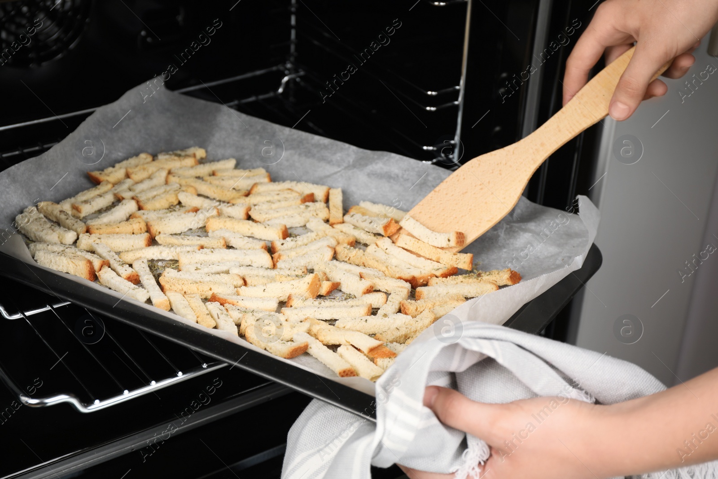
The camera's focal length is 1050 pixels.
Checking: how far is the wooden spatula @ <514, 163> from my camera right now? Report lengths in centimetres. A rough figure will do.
Depth: 98 cm.
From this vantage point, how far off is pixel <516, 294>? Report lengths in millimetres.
Pixel <516, 294> sits about 880 mm away.
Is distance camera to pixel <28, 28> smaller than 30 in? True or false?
false
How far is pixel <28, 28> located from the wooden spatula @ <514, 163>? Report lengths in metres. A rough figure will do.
Roughly 0.48 m.
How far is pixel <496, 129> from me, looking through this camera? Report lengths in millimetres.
That's 1035 mm.
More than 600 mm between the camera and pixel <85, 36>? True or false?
true
